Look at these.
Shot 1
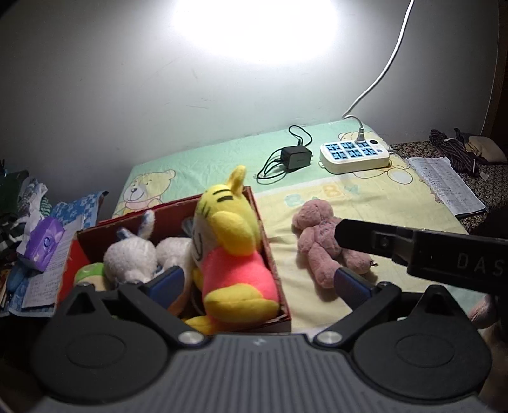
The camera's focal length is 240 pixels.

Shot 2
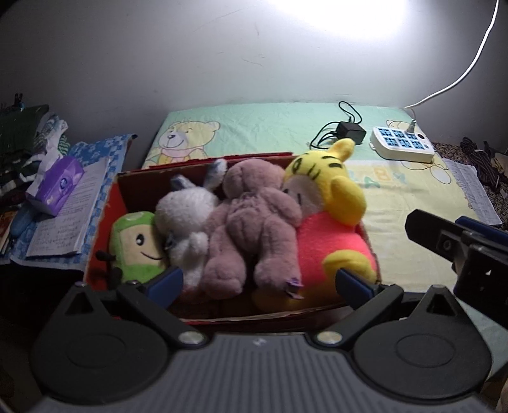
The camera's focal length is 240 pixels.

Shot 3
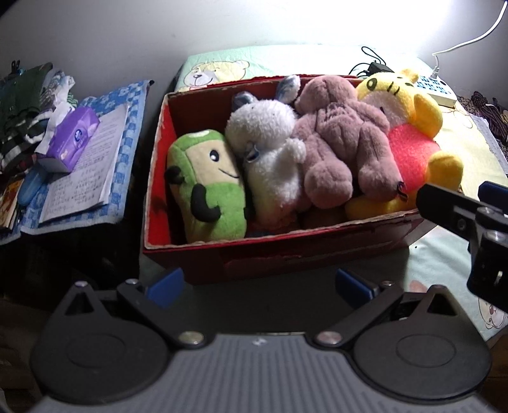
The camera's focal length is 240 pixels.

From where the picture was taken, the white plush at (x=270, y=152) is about 0.218 meters away.
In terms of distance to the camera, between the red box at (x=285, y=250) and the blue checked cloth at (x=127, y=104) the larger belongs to the blue checked cloth.
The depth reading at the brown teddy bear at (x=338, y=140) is 0.197 meters.
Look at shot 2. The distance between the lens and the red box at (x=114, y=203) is 0.267 meters.
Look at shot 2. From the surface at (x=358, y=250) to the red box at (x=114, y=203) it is 0.290 meters.
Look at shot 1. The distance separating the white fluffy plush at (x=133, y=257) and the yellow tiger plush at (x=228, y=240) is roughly 0.138 meters.
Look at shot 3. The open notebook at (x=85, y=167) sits 0.389 meters from the camera.
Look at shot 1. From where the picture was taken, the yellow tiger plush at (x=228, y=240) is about 0.216 meters away.
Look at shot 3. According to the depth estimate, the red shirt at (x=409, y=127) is 0.193 meters from the camera.
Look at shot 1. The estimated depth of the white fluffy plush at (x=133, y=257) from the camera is 0.258 meters.
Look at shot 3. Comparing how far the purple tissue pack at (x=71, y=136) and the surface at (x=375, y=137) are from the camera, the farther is the purple tissue pack at (x=71, y=136).
